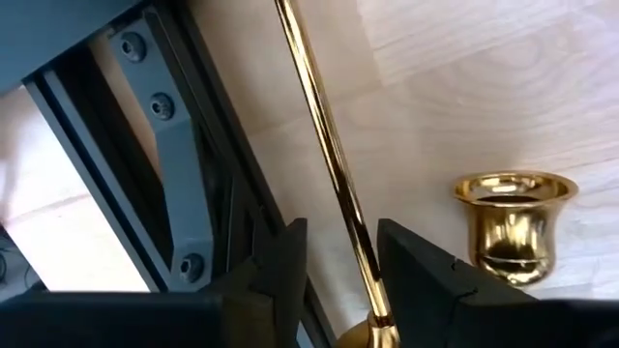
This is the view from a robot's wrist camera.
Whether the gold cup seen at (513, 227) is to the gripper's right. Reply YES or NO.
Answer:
YES.
